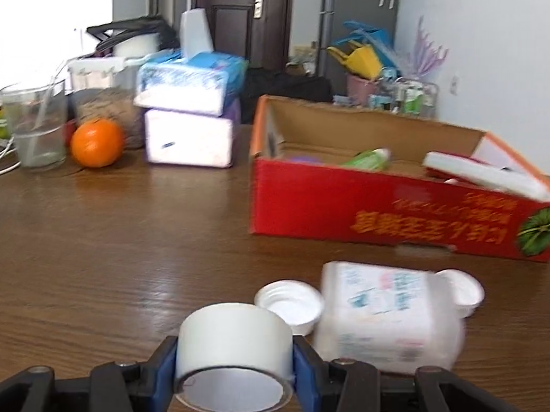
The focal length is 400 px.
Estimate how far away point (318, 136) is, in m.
0.504
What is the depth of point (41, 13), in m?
2.194
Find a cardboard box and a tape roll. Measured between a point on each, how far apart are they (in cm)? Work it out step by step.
Cardboard box: pixel (322, 199), depth ≈ 31.1 cm
Tape roll: pixel (233, 349), depth ≈ 12.0 cm
Offset across the image ≈ 9.9 cm
Depth offset = 31.1 − 12.0 = 19.1 cm
Straight-line distance = √(offset across the image² + depth offset²) = √(9.9² + 19.1²) = 21.5 cm
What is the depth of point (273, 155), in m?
0.404
